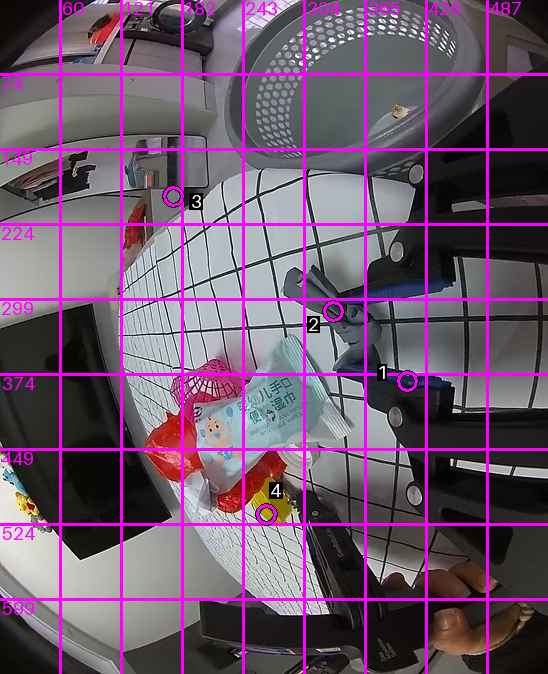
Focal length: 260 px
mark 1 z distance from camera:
0.075 m
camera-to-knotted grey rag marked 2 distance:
0.128 m
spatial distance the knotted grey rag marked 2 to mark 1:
0.061 m
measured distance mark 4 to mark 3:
1.518 m
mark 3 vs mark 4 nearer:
mark 4
